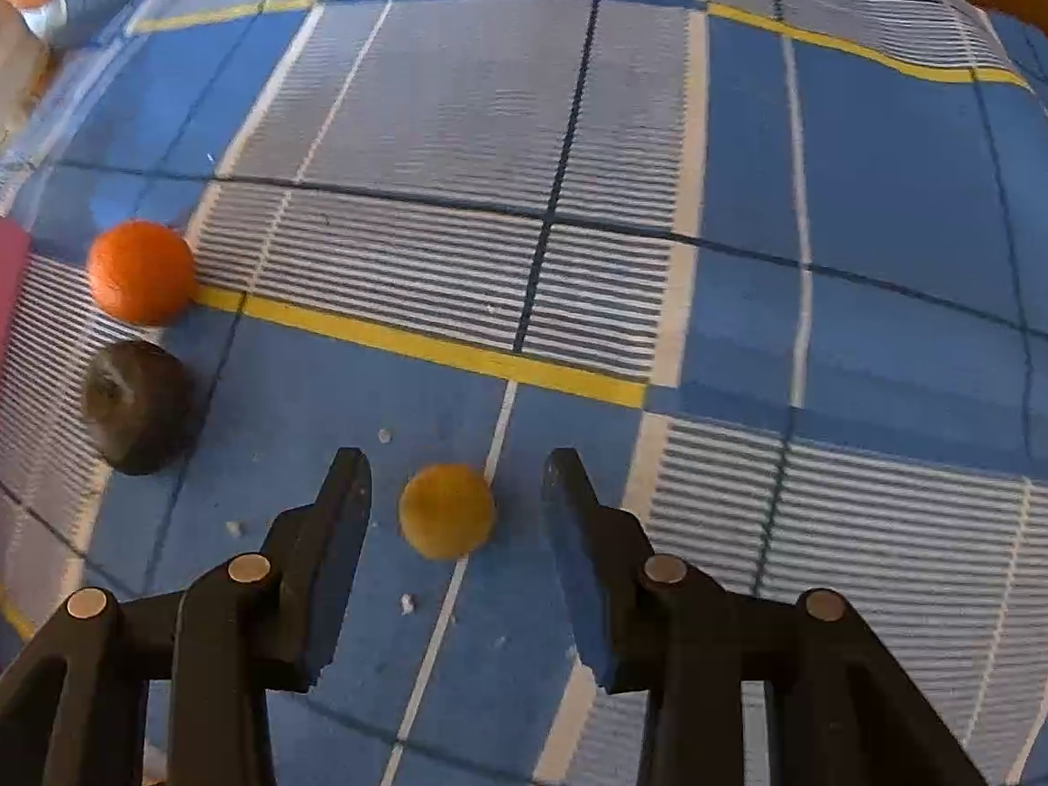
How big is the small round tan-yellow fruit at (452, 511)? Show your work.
Actual span ≈ 2.3 cm
Edges: (398, 511), (495, 511)
Span in the image = 495 - 398 = 97 px
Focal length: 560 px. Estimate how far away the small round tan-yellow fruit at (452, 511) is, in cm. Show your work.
Distance from the camera = focal length × actual span / span in the image = 560 × 2.3 / 97 = 13.3 cm
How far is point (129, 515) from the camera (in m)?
0.16
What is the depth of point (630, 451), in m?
0.14
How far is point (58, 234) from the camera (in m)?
0.22
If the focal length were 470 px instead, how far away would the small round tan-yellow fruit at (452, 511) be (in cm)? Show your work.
Distance from the camera = focal length × actual span / span in the image = 470 × 2.3 / 97 = 11.1 cm
